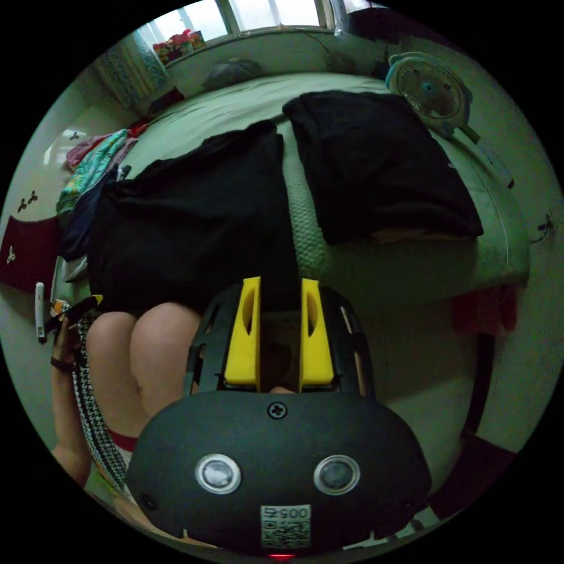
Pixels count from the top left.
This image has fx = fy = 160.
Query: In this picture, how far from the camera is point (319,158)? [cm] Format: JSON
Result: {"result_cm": 15.3}
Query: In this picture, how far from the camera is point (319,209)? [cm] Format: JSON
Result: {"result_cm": 16.8}
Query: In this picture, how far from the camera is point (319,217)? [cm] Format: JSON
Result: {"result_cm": 16.9}
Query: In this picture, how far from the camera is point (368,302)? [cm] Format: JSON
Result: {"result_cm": 22.8}
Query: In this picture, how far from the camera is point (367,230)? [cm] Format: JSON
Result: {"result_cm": 14.9}
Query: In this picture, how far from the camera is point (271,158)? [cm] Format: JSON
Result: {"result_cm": 23.2}
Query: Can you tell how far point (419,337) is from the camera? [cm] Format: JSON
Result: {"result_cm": 58.8}
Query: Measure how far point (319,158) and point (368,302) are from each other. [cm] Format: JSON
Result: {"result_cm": 20.6}
